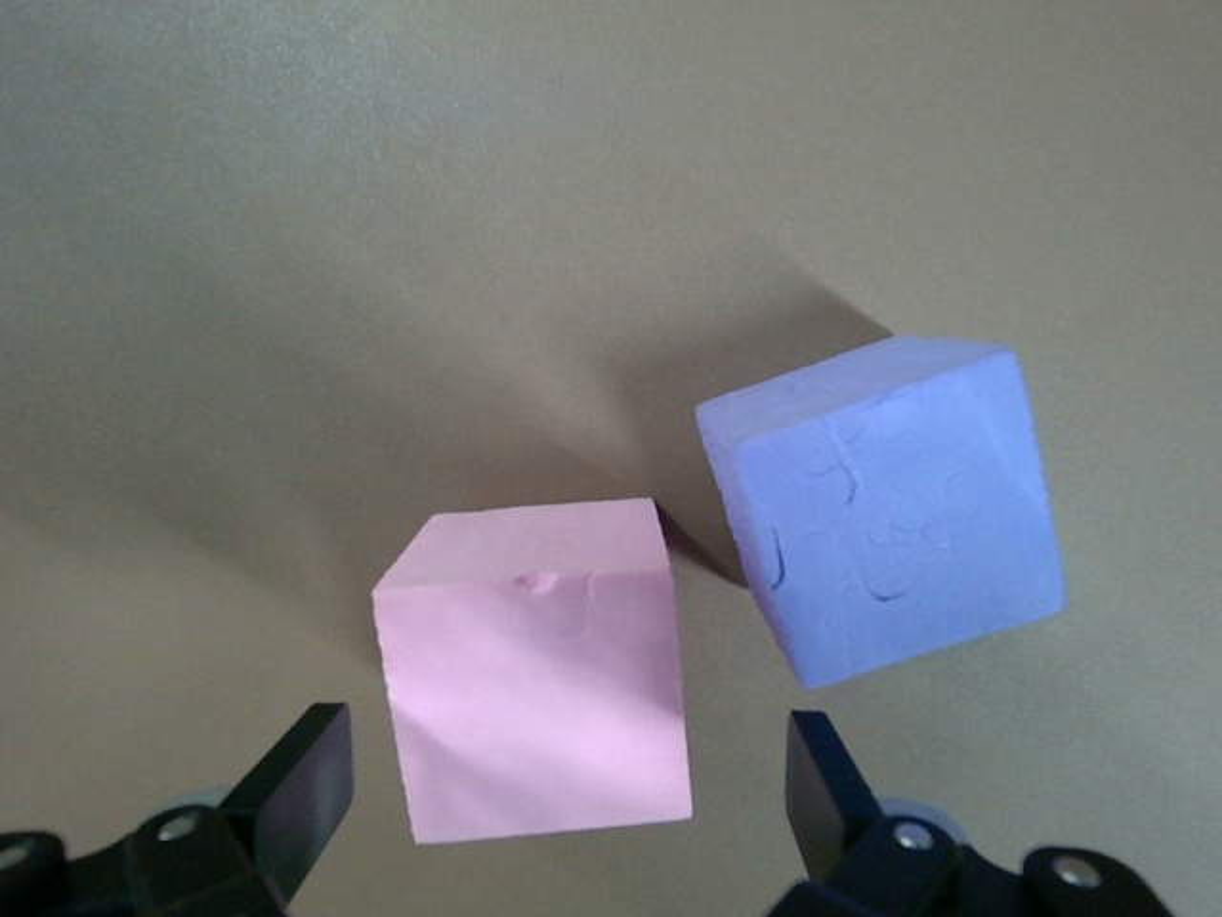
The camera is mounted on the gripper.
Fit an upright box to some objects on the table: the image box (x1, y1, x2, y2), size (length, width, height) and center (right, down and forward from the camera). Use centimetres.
blue cube: [697, 336, 1065, 688], [6.2, 5.9, 6.1], [5.7, 0.8, 17.9] cm
pink cube: [374, 499, 691, 842], [6.0, 5.9, 6.3], [-1.6, 4.5, 18.3] cm

